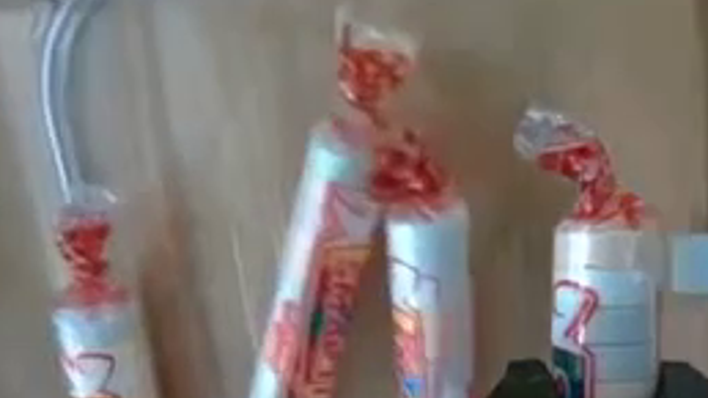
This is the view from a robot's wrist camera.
Estimate how far from the lens point column 23, row 380 is. Answer in a sentence.
=> The camera sees point column 23, row 380 at a depth of 6.7 inches.
What distance separates point column 613, row 1 from the camera? Answer in a sentence.
=> The distance between the lens and point column 613, row 1 is 4.7 inches.
Say the depth of point column 369, row 105. Answer in a sentence.
=> From the viewpoint of this photo, point column 369, row 105 is 5.0 inches away.
Depth comparison between point column 536, row 292 and point column 45, row 278: which is farther? Answer in a sentence.
=> Comparing point column 45, row 278 and point column 536, row 292, the more distant object is point column 45, row 278.
Please report the distance between the lens and point column 86, row 374. Answer in a sentence.
=> The distance between the lens and point column 86, row 374 is 5.8 inches.
Need depth of point column 481, row 37 from the camera. Answer in a sentence.
=> Along the camera's viewing axis, point column 481, row 37 is 4.9 inches out.
